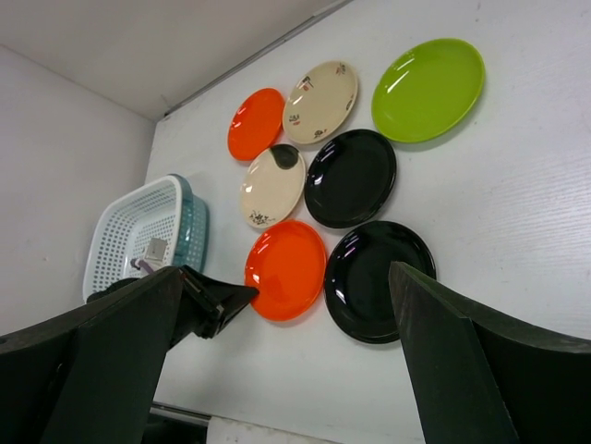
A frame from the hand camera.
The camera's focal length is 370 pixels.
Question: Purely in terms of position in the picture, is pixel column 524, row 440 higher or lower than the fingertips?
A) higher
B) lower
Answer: B) lower

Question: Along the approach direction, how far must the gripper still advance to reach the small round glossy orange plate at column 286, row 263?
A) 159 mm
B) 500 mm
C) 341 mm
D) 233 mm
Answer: D) 233 mm

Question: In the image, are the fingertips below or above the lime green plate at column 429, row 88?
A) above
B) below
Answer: B) below

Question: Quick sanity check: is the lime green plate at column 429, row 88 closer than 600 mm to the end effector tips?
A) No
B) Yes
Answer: B) Yes

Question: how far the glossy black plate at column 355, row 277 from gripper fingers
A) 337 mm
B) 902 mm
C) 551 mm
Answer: A) 337 mm

